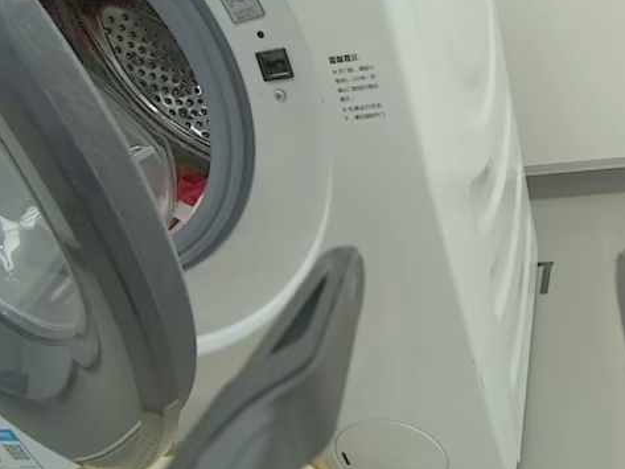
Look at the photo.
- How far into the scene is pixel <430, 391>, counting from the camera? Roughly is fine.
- Approx. 57 cm
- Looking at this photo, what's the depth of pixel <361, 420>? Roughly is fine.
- Approx. 61 cm
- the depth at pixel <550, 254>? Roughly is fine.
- Approx. 101 cm
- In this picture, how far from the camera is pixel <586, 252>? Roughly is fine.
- Approx. 98 cm
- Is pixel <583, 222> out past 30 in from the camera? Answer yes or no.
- Yes
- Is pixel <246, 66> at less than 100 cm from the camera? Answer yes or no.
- Yes
